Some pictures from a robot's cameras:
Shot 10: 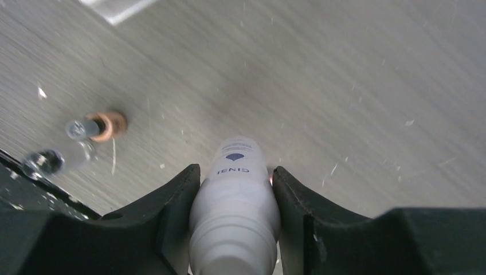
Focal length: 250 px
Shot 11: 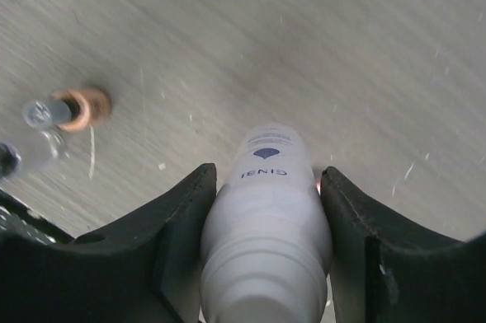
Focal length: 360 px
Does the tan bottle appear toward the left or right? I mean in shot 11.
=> left
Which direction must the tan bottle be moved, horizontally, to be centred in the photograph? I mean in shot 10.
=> right
